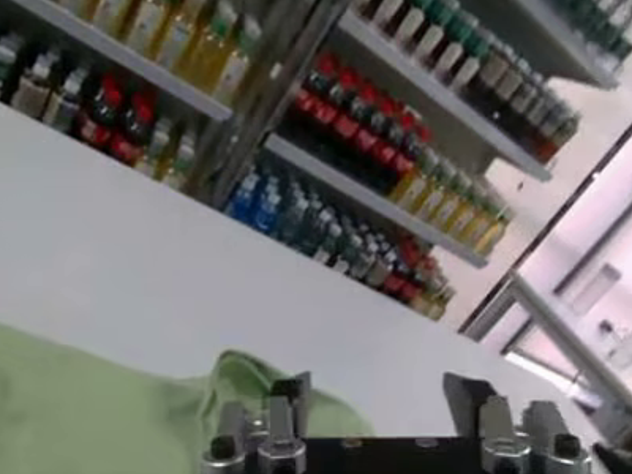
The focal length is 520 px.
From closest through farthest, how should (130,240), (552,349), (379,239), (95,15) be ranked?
(130,240), (95,15), (379,239), (552,349)

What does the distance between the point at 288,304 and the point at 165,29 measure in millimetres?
997

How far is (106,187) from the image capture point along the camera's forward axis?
1.517ft

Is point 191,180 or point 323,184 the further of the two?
point 323,184

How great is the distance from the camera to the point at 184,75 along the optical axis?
4.328 feet

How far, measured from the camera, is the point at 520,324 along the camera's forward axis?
2803mm

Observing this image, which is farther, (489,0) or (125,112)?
(489,0)

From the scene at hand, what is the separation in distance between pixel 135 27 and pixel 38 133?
2.889ft

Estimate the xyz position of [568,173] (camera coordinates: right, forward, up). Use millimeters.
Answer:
(897, 1812, 227)

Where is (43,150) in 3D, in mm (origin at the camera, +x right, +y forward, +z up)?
(-228, 453, 72)

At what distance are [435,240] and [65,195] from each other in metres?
1.386

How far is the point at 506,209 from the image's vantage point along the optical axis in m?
1.724

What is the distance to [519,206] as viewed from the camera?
5.958ft

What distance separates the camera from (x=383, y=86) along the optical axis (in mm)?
1699

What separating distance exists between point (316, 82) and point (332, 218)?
0.429 metres

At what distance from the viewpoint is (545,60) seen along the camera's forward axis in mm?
1755

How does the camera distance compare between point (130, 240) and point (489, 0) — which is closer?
point (130, 240)

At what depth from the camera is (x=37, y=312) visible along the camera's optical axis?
30.6cm

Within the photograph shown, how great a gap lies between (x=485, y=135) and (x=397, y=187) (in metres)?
0.310

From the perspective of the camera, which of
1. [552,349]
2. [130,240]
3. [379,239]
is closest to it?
[130,240]

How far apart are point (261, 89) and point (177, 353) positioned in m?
1.023

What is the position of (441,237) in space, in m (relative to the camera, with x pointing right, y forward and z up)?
(0.408, 1.669, -0.003)

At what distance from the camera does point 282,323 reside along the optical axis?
1.499 ft
